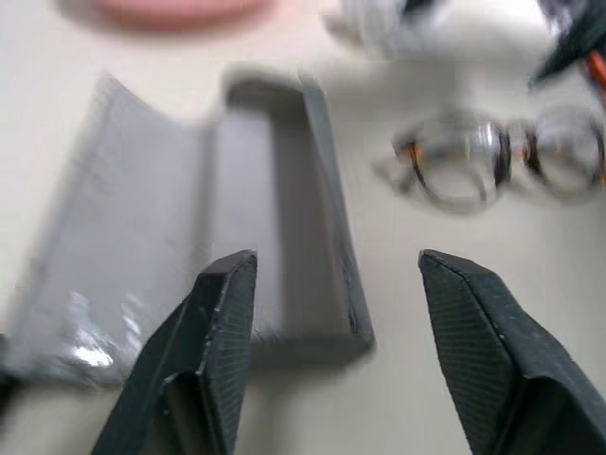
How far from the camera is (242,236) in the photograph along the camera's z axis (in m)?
0.17

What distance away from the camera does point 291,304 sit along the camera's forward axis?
14.9 cm

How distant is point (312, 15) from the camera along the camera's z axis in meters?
0.32

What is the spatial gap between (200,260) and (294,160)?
2.96 inches

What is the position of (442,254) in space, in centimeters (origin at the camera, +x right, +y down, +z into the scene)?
(3.6, 0.6, 9.7)

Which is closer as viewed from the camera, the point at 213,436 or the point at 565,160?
the point at 213,436

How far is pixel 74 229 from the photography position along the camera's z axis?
166 mm

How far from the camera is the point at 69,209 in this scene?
6.80 inches

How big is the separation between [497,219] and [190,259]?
0.501 feet

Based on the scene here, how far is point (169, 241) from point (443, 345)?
12.5 centimetres

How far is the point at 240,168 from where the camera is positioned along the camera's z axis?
198 mm

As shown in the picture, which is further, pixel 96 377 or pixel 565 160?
pixel 565 160

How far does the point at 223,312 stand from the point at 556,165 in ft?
0.75

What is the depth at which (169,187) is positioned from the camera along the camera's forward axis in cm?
18.8

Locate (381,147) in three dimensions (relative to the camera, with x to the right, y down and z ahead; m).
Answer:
(0.045, -0.048, 0.217)

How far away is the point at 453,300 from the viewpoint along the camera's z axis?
0.265 ft

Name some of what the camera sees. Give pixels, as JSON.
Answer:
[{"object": "glasses", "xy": [493, 166]}]

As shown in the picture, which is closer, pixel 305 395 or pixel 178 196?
pixel 305 395
